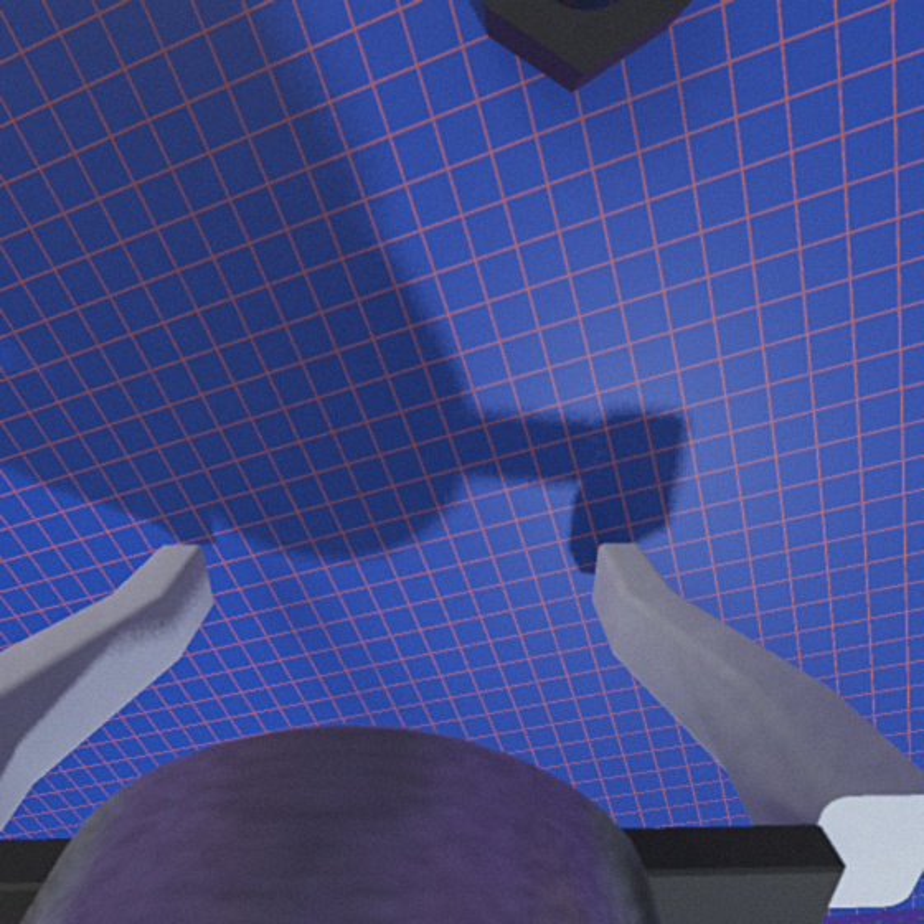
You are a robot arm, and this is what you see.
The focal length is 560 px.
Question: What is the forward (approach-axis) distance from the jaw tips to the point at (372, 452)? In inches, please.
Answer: 0.6 inches.

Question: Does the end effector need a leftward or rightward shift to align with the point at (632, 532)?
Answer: Right.

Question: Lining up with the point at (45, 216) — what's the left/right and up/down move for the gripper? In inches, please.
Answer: 3.0 inches left, then 3.1 inches up.

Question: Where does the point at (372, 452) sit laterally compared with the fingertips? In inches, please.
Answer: 0.3 inches left.

